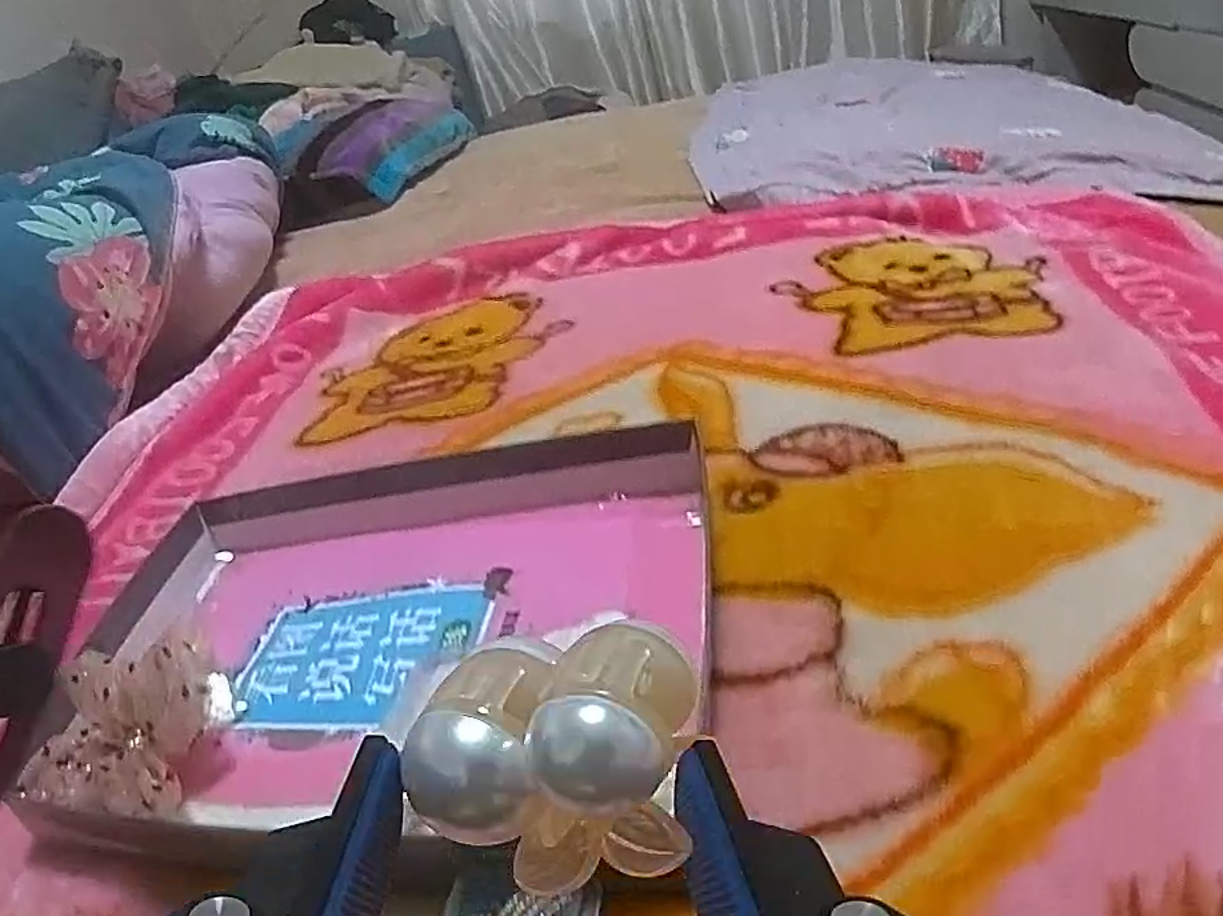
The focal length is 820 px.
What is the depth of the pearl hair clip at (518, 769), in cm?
11.2
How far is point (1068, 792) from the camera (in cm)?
21.8
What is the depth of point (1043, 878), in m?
0.199
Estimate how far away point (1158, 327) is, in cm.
40.7
